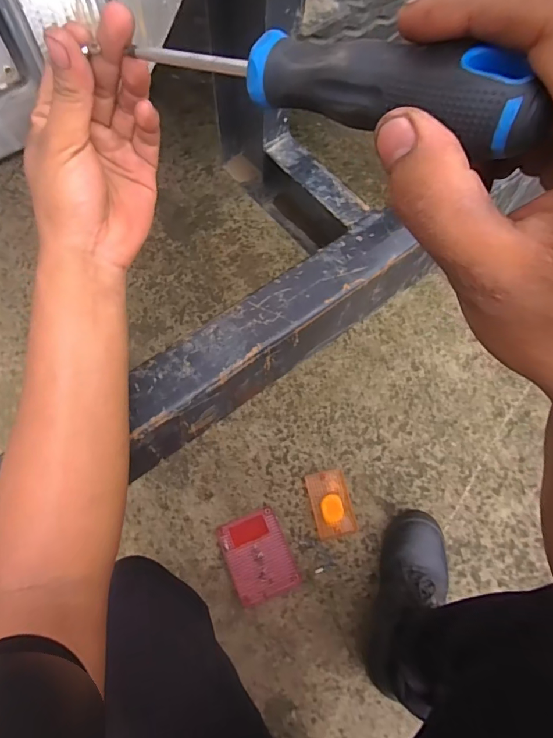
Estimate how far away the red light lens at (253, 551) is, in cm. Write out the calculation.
Endpoints: (239, 518), (271, 599)
True span: about 16.8 cm
Apparent span = sqrt((271 - 239)^2 + (599 - 518)^2) = 87 px
Focal length: about 420 px
Distance from the camera = focal length * true span / apparent span = 420 * 16.8 / 87 = 81.1 cm
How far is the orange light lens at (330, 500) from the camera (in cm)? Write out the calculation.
Endpoints: (320, 471), (338, 538)
True span: about 13.7 cm
Apparent span = sqrt((338 - 320)^2 + (538 - 471)^2) = 69 px
Distance from the camera = focal length * true span / apparent span = 420 * 13.7 / 69 = 83.4 cm
